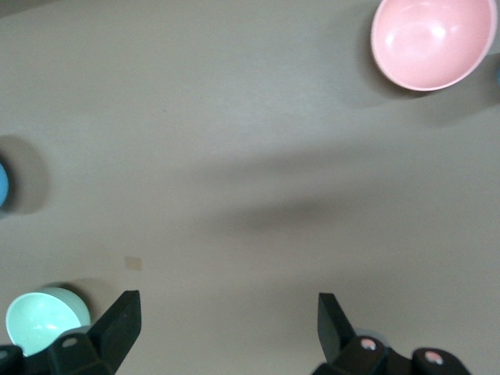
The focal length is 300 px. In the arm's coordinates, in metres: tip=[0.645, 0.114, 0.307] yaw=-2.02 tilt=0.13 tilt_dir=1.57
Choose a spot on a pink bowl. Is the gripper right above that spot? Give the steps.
Pink bowl: pixel (430, 43)
Spot straight below the gripper: (266, 193)
Gap right in the picture ~ 0.215 m
Gap up in the picture ~ 0.204 m
Picture right, in the arm's axes = (cos(yaw), sin(yaw)) = (cos(-2.02), sin(-2.02)) = (-0.434, -0.901)
Picture up, in the arm's axes = (-sin(yaw), cos(yaw)) = (0.901, -0.434)
Move = gap right * picture right + gap up * picture up = 0.215 * (-0.434, -0.901) + 0.204 * (0.901, -0.434) = (0.090, -0.282) m
New position = tip + move = (0.645, 0.114) + (0.090, -0.282) = (0.735, -0.168) m
Distance to move = sqrt(0.090**2 + (-0.282)**2) = 0.296 m
Lined up (within 0.02 m)? 0.296 >= 0.02, so no
